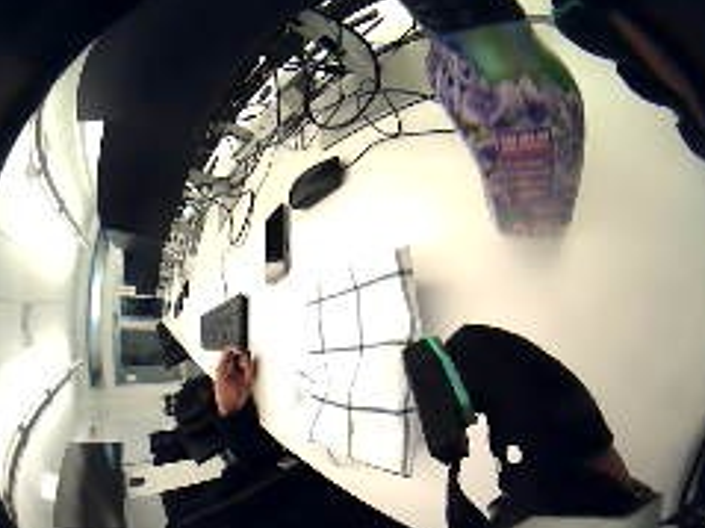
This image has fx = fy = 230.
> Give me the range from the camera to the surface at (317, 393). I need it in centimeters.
Approximately 21.5 centimeters.
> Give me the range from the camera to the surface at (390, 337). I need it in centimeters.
Its depth is about 16.4 centimeters.
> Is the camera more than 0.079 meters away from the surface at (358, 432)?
Yep.
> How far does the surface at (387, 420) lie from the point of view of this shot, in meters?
That's 0.138 meters.
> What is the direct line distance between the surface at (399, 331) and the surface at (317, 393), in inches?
Just about 5.1 inches.
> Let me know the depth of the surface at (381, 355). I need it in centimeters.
About 16.4 centimeters.
